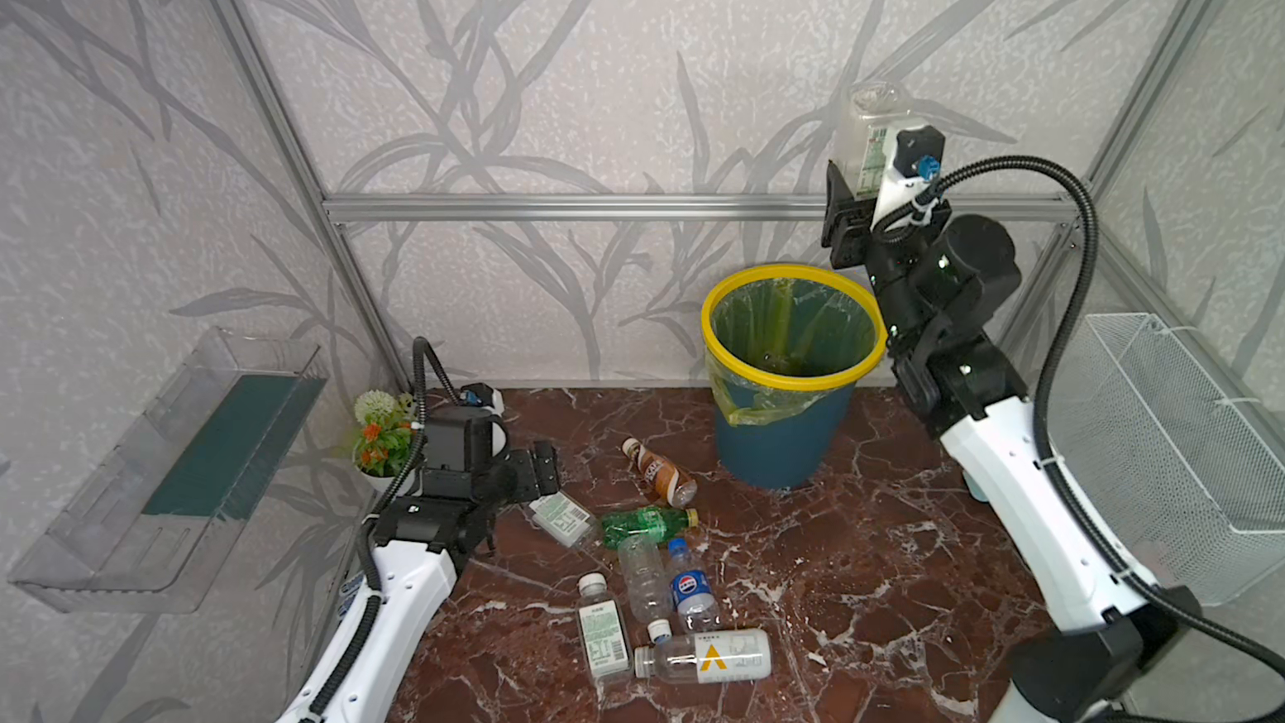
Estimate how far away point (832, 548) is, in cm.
100.7
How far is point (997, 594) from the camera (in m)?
0.958
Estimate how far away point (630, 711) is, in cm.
84.5
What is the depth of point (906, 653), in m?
0.890
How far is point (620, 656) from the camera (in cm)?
84.5
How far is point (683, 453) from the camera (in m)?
1.142
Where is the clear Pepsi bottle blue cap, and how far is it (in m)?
(697, 607), 0.872 m
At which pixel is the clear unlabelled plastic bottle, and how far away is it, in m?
(644, 562), 0.928 m
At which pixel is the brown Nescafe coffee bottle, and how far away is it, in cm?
(661, 483), 102.5 cm
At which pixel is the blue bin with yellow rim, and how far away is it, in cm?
(780, 428), 89.2 cm
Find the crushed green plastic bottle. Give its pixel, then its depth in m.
(644, 522), 0.994 m
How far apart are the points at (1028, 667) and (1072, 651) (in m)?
0.055
